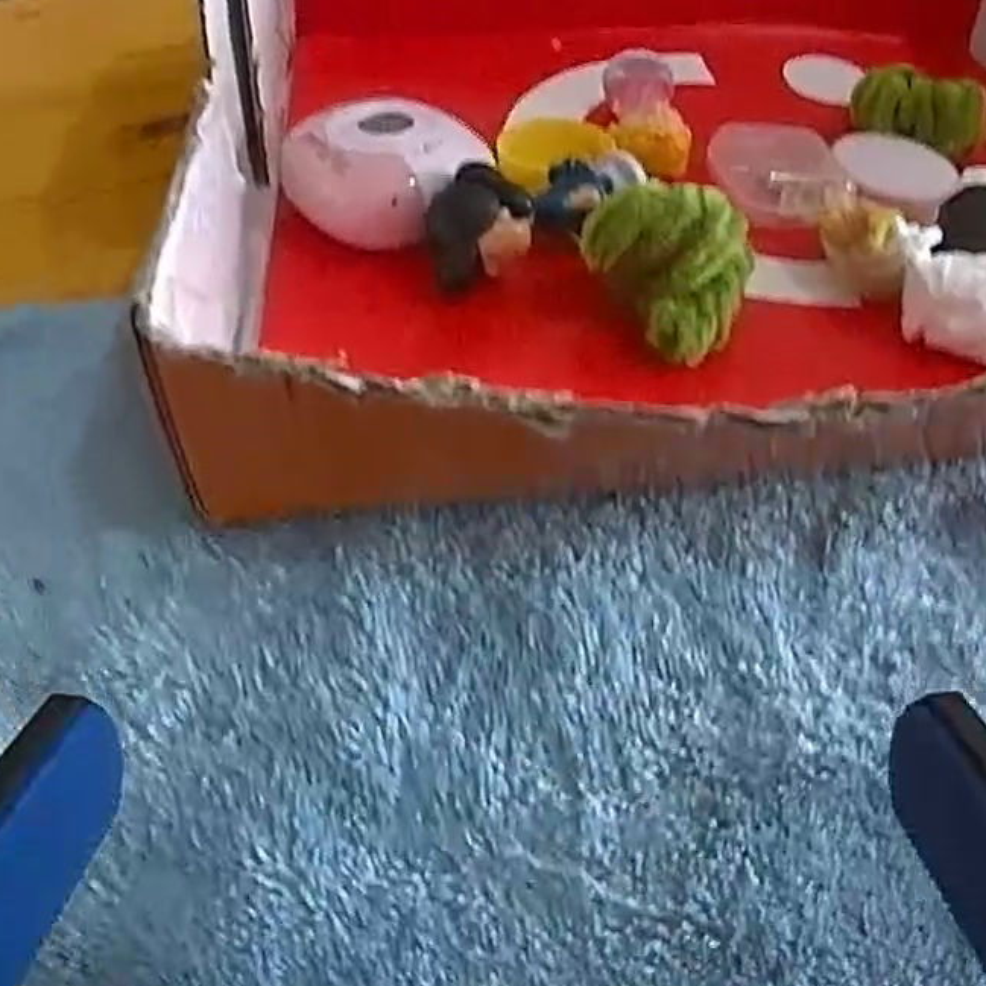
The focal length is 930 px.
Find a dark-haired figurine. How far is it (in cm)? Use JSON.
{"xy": [480, 227], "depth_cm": 18.9}
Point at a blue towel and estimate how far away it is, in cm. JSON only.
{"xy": [505, 967], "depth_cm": 11.4}
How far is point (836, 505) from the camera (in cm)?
16.8
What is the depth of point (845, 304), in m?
0.202
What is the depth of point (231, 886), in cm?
11.9
